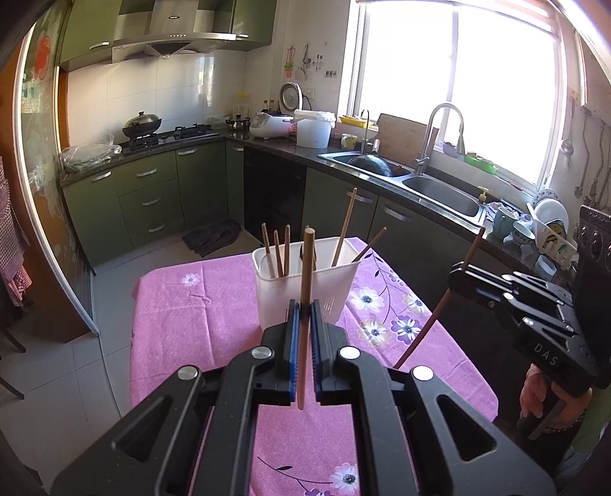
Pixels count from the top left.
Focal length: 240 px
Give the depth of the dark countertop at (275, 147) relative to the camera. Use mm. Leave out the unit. 1219
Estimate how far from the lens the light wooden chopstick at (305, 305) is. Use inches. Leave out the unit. 4.9
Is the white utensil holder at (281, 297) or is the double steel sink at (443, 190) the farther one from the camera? double steel sink
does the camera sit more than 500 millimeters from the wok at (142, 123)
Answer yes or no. yes
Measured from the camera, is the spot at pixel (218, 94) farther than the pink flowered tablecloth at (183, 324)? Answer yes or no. yes
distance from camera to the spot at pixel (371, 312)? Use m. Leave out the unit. 0.440
